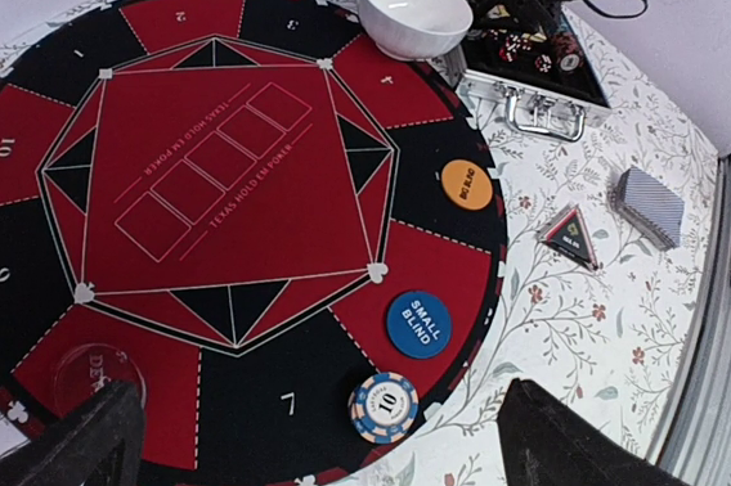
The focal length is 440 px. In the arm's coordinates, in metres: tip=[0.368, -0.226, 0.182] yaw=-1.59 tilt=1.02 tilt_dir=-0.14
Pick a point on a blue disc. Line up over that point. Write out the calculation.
Blue disc: pixel (420, 325)
Spot straight below the gripper: (267, 425)
Offset right in the image: about 0.102 m
Offset up in the image: about 0.068 m
Image right, in the arm's axes = (cos(yaw), sin(yaw)) = (cos(-1.59), sin(-1.59)) = (-0.019, -1.000)
Image up, in the arm's axes = (-sin(yaw), cos(yaw)) = (1.000, -0.019)
Move = offset right * image right + offset up * image up = 0.102 * (-0.019, -1.000) + 0.068 * (1.000, -0.019) = (0.066, -0.103) m
New position = tip + move = (0.368, -0.226) + (0.066, -0.103) = (0.434, -0.329) m
Distance to move = sqrt(0.066^2 + (-0.103)^2) = 0.122 m
Lined up before the move (within 0.02 m)? 0.122 >= 0.02, so no
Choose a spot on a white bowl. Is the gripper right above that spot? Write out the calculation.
White bowl: pixel (403, 7)
Spot straight below the gripper: (267, 425)
Offset right in the image: about 0.113 m
Offset up in the image: about 0.382 m
Image right, in the arm's axes = (cos(yaw), sin(yaw)) = (cos(-1.59), sin(-1.59)) = (-0.019, -1.000)
Image up, in the arm's axes = (-sin(yaw), cos(yaw)) = (1.000, -0.019)
Move = offset right * image right + offset up * image up = 0.113 * (-0.019, -1.000) + 0.382 * (1.000, -0.019) = (0.380, -0.120) m
New position = tip + move = (0.368, -0.226) + (0.380, -0.120) = (0.748, -0.346) m
Distance to move = sqrt(0.380^2 + (-0.120)^2) = 0.398 m
Lined up (within 0.02 m)? 0.398 >= 0.02, so no
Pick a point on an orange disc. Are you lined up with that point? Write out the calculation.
Orange disc: pixel (469, 187)
Spot straight below the gripper: (267, 425)
Offset right in the image: about 0.160 m
Offset up in the image: about 0.188 m
Image right, in the arm's axes = (cos(yaw), sin(yaw)) = (cos(-1.59), sin(-1.59)) = (-0.019, -1.000)
Image up, in the arm's axes = (-sin(yaw), cos(yaw)) = (1.000, -0.019)
Move = offset right * image right + offset up * image up = 0.160 * (-0.019, -1.000) + 0.188 * (1.000, -0.019) = (0.185, -0.164) m
New position = tip + move = (0.368, -0.226) + (0.185, -0.164) = (0.553, -0.390) m
Distance to move = sqrt(0.185^2 + (-0.164)^2) = 0.247 m
Lined up (within 0.02 m)? 0.247 >= 0.02, so no
